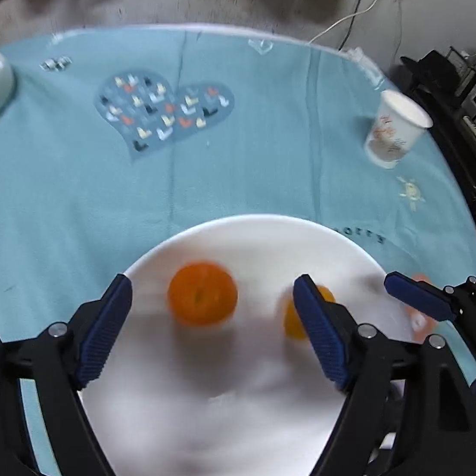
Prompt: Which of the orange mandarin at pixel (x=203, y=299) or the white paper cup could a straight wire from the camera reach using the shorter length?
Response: the orange mandarin

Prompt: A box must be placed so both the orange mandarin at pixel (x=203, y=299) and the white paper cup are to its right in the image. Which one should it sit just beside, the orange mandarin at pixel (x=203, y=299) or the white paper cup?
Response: the orange mandarin

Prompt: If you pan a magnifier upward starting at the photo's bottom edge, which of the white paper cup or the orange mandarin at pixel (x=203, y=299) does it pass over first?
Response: the orange mandarin

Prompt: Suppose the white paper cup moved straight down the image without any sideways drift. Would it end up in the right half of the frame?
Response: yes

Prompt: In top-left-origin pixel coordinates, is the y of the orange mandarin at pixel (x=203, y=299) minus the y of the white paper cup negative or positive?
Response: positive

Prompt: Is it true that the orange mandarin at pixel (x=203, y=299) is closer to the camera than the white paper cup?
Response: yes

